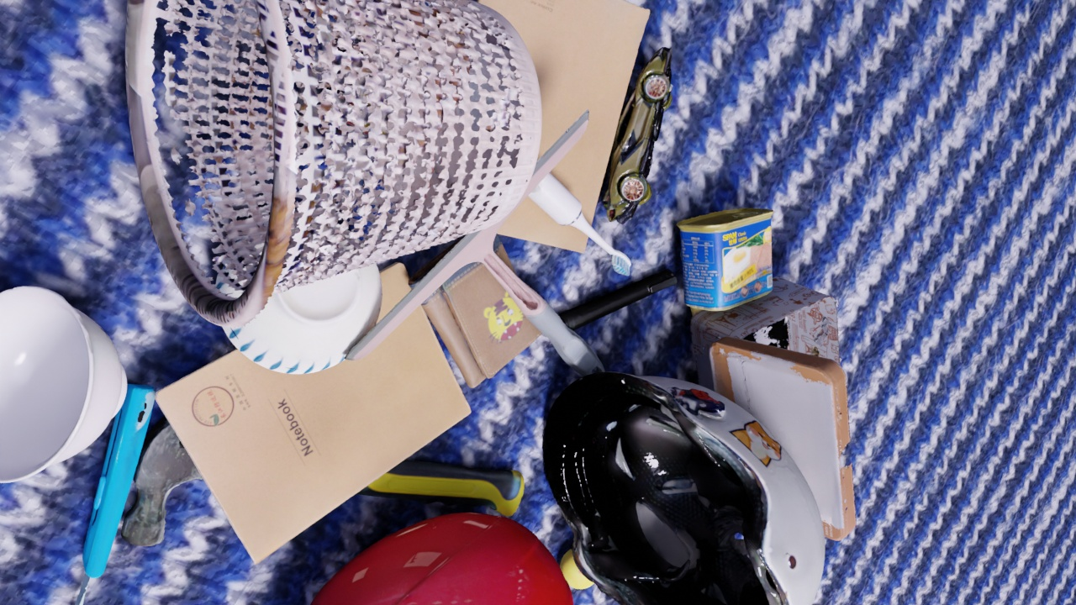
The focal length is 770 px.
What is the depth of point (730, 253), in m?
0.726
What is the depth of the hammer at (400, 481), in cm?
63.5
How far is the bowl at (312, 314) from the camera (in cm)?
54.7
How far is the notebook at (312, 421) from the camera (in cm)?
59.4
